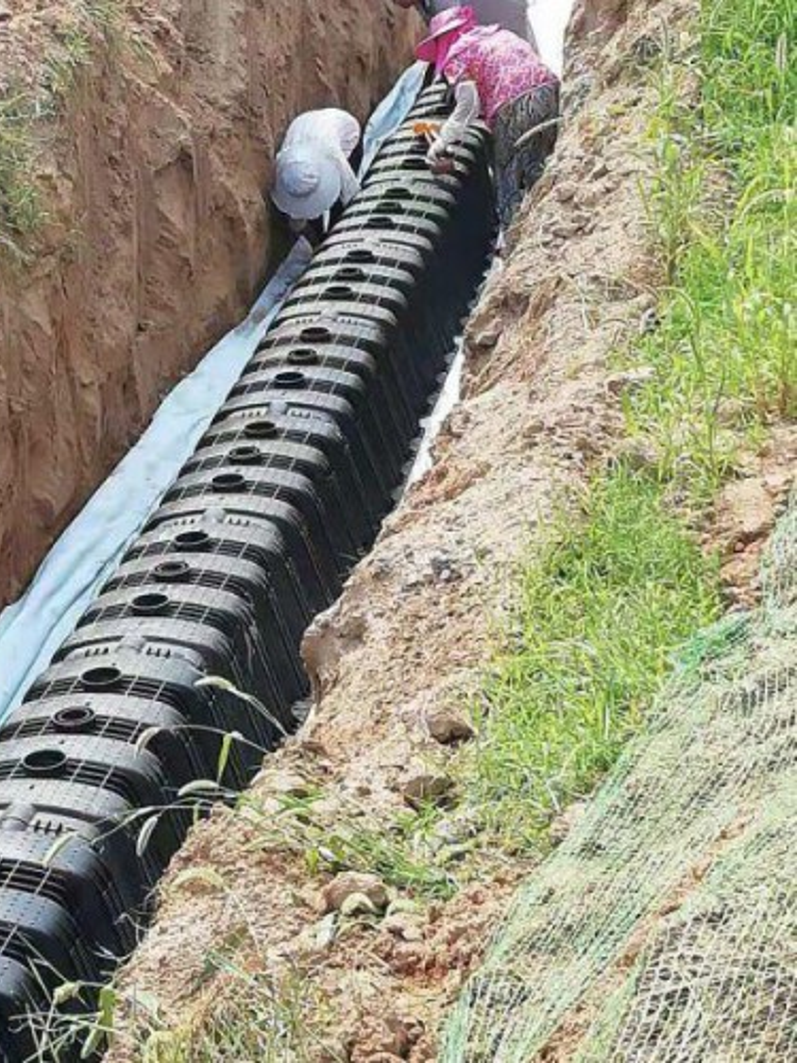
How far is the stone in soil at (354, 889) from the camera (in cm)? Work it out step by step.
Edge pixels: (321, 890), (388, 892)
True size ≈ 13.4 cm
Size in the image = √((388 − 321)² + (892 − 890)²) = 67 px
Focal length ≈ 1970 px
Depth = focal length × true size ÷ size in the image = 1970 × 13.4 ÷ 67 = 394.0 cm
